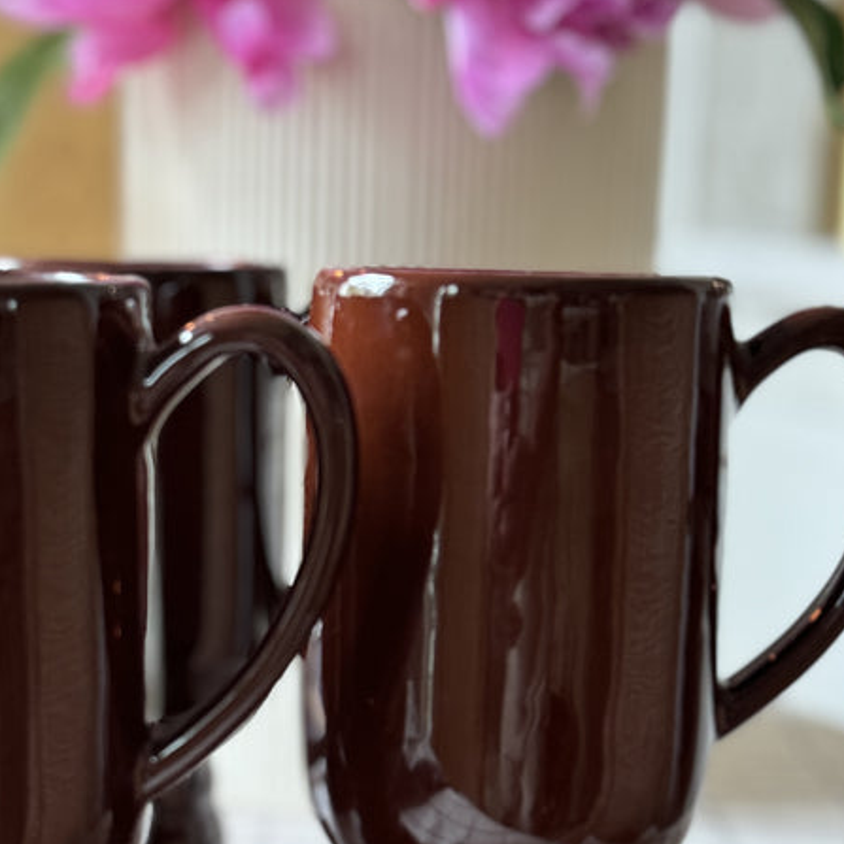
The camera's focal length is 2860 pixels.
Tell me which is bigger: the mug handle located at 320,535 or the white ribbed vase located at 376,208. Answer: In the comparison of the mug handle located at 320,535 and the white ribbed vase located at 376,208, the larger is the white ribbed vase.
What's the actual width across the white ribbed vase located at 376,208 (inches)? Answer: The real-world width of the white ribbed vase located at 376,208 is close to 5 inches.
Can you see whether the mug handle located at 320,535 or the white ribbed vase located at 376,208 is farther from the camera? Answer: Comparing how far the mug handle located at 320,535 and the white ribbed vase located at 376,208 are from the camera, the farther is the white ribbed vase.
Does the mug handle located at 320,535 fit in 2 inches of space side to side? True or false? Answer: true
